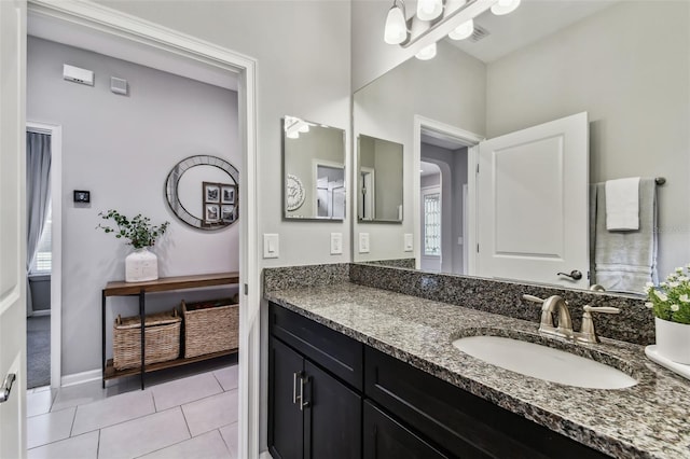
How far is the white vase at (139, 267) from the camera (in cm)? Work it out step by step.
Edge pixels: (141, 248), (141, 282)
Actual size ≈ 27.2 cm
Apparent size = 282 - 248 = 34 px
Focal length ≈ 310 px
Distance = focal length * actual size / apparent size = 310 * 27.2 / 34 = 248.0 cm
